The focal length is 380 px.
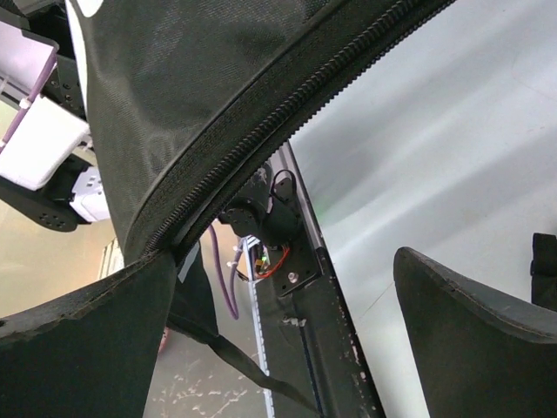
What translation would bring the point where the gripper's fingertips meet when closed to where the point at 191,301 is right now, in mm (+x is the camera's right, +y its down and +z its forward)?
(-69, 54, 144)

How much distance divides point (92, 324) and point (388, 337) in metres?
0.353

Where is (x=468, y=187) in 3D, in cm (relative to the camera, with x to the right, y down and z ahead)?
(21.1, -2.4, 41.0)

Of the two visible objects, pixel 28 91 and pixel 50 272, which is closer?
pixel 28 91

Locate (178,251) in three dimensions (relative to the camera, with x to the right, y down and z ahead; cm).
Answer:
(-3.8, 1.6, 14.3)

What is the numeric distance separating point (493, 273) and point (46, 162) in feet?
1.577

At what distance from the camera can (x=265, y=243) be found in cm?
54.0

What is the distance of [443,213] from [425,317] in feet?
1.088

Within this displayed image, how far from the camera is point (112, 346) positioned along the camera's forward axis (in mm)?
98

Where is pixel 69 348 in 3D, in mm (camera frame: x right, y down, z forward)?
(-44, 29, 78)

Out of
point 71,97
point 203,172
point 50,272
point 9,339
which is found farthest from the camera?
point 50,272

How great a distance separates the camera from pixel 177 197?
0.119 m

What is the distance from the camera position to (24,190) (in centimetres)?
45.3

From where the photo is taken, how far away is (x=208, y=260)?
65.7cm

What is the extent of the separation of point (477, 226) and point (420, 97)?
8.93 inches

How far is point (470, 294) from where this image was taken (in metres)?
0.092

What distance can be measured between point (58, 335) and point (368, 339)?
370 mm

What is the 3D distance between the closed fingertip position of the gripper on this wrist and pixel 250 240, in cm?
46.5

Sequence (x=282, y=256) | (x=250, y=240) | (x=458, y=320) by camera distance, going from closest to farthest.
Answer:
(x=458, y=320), (x=282, y=256), (x=250, y=240)

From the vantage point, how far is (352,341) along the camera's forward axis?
0.406 m

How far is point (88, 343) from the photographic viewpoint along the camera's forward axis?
8.6cm

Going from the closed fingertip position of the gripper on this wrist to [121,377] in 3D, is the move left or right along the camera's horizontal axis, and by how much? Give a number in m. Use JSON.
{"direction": "left", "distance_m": 0.045}

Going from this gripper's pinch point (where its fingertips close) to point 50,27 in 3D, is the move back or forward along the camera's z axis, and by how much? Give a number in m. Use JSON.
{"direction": "forward", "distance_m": 0.145}

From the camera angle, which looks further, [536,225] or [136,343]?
[536,225]

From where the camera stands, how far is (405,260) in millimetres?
135

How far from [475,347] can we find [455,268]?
321 mm

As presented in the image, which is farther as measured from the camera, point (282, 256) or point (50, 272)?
point (50, 272)
